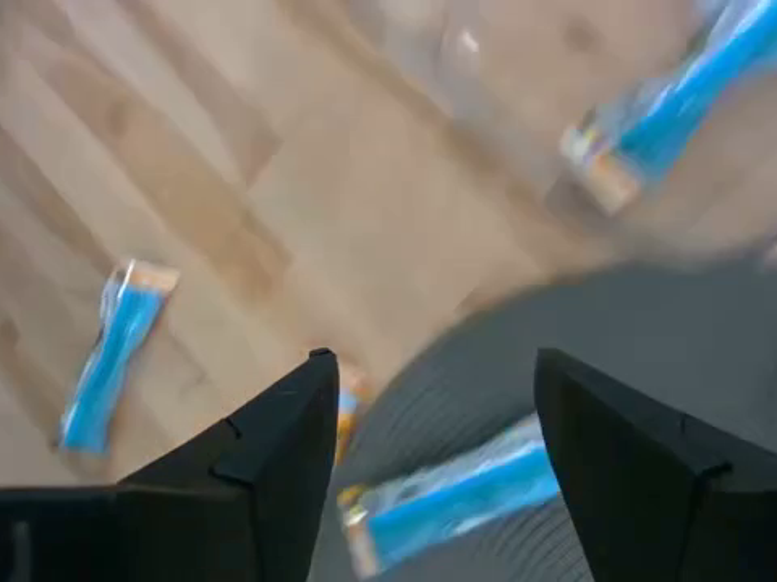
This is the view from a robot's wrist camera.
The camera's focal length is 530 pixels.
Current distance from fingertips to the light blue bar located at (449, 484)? Around 15.9 cm
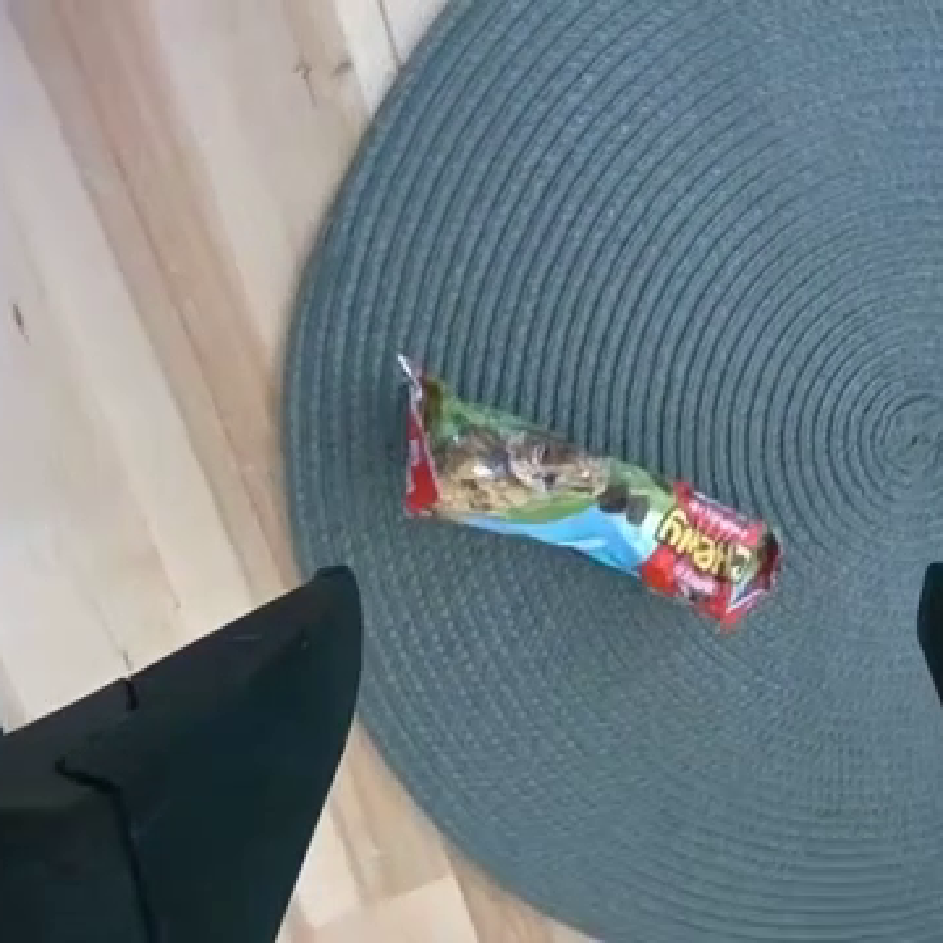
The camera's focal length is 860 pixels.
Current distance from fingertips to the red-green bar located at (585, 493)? Around 11.1 cm
